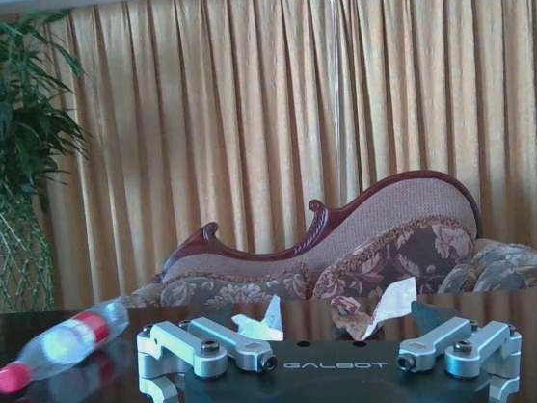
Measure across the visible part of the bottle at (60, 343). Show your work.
Physical span: about 6.3 cm
Edges: (52, 326), (73, 367)
Apparent span = sqrt((73 - 52)^2 + (367 - 326)^2) = 46 px
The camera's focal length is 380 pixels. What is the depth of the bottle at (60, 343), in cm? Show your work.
Depth = focal length * physical span / apparent span = 380 * 6.3 / 46 = 52.0 cm
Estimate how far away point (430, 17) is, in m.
2.345
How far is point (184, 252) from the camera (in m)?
1.996
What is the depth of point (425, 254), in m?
1.608
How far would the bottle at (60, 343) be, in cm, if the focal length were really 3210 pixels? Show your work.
Depth = focal length * physical span / apparent span = 3210 * 6.3 / 46 = 439.6 cm
